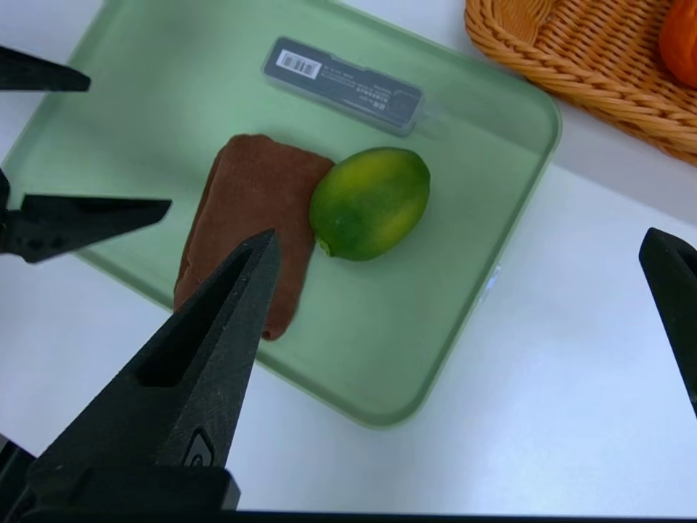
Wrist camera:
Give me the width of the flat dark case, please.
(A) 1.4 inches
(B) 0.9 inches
A
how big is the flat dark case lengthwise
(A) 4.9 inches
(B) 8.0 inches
A
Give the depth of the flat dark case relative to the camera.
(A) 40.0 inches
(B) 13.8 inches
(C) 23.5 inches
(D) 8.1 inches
B
